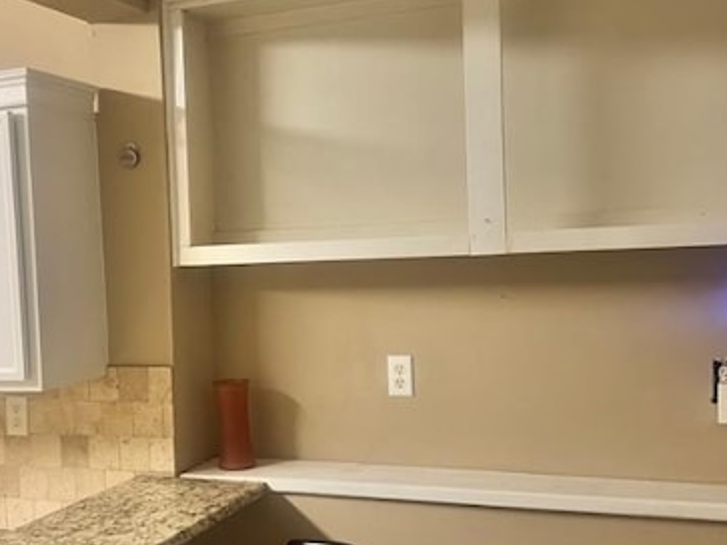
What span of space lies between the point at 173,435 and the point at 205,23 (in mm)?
1176

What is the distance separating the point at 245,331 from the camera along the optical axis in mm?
2667

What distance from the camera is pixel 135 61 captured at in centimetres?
251

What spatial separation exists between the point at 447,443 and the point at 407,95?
0.95 meters

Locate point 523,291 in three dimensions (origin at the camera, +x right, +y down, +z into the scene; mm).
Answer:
(415, 50, 2419)

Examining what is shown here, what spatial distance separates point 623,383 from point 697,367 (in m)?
0.18

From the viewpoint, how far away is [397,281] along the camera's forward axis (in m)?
2.53

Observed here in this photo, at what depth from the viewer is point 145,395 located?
8.17 feet

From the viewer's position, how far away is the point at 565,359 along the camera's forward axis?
239cm

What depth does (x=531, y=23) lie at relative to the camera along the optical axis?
237 centimetres

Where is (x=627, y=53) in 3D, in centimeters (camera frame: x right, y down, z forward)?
(65, -54, 231)

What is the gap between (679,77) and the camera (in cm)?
228

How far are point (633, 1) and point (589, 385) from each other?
96 centimetres

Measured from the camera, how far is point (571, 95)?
234cm

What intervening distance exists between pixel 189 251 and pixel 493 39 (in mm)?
974

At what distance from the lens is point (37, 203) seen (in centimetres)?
227

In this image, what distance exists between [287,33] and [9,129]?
2.69 feet

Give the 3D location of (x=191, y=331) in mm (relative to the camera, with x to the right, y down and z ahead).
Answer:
(-493, 169, 2575)
